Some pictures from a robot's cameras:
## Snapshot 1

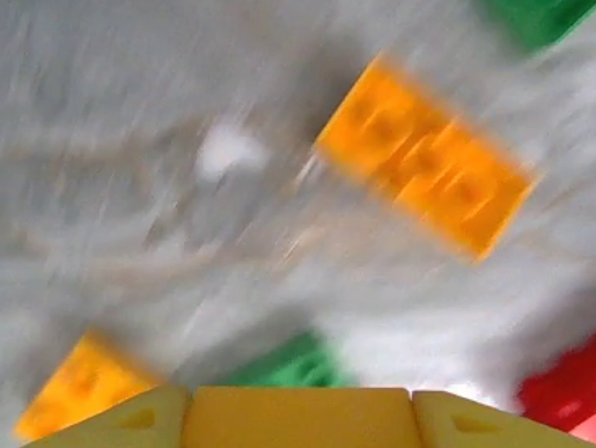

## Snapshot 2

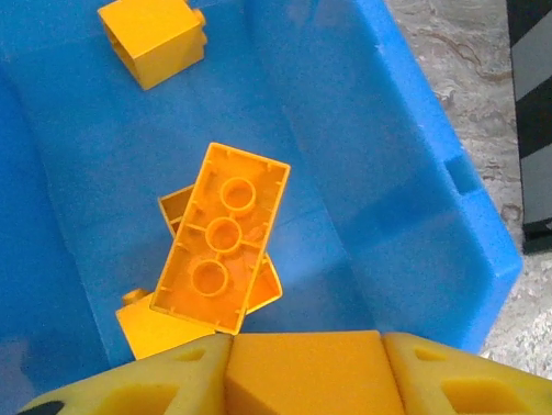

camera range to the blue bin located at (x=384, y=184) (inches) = 6.3
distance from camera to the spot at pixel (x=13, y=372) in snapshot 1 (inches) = 7.8
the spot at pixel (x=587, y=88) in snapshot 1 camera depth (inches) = 8.7
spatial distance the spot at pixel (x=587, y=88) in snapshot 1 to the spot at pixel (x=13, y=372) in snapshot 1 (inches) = 8.4
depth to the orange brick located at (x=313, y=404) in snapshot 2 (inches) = 2.9
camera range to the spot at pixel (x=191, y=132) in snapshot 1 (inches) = 7.9
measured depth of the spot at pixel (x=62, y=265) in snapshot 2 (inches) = 7.6
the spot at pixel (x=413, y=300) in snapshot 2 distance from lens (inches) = 6.8
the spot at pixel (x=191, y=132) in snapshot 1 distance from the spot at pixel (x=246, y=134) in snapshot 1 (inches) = 0.7
